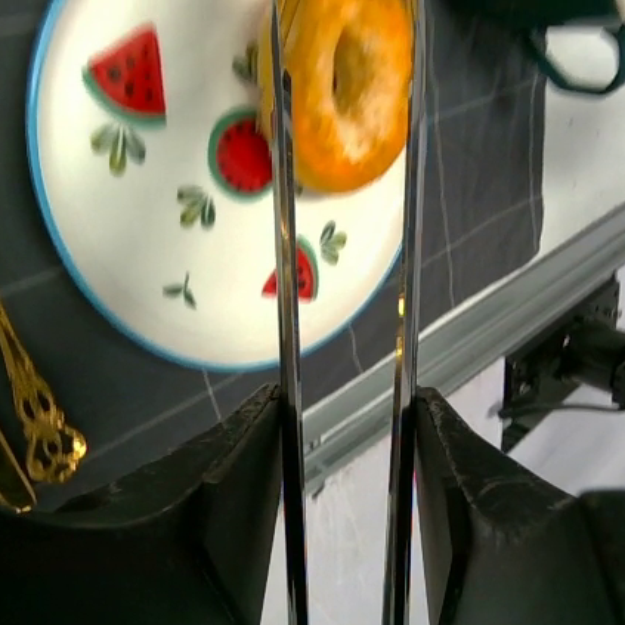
gripper tip distance to the bagel at pixel (339, 77) ... 17.6 cm
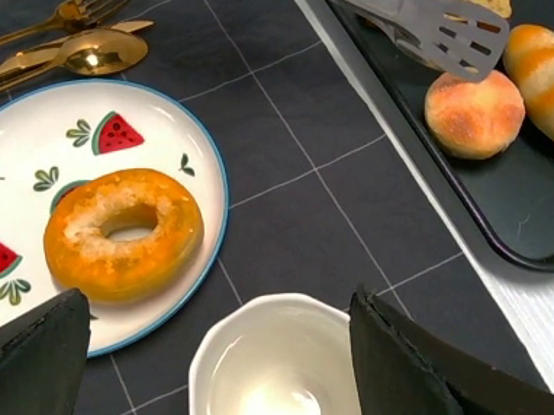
gripper tip distance to the placemat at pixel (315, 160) ... 26.4 cm
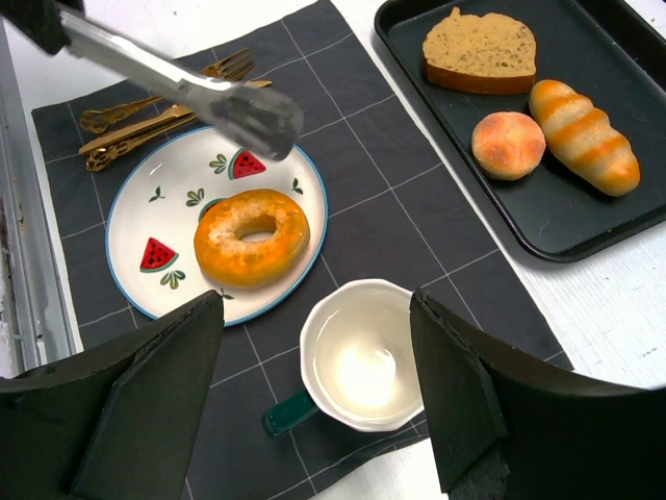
gripper tip distance to the green-handled cup ... 18.8 cm
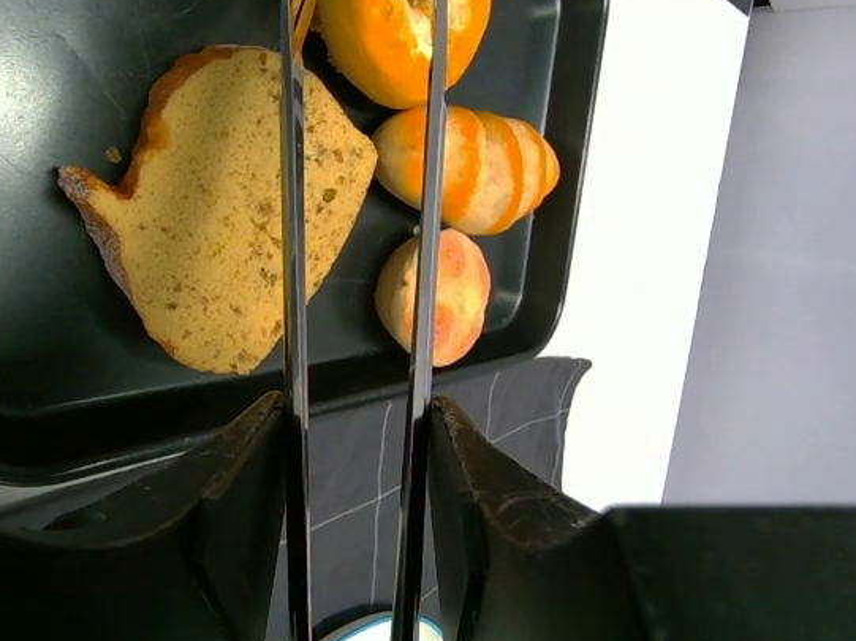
gripper tip distance to the bread slice at pixel (227, 214) ... 9.7 cm
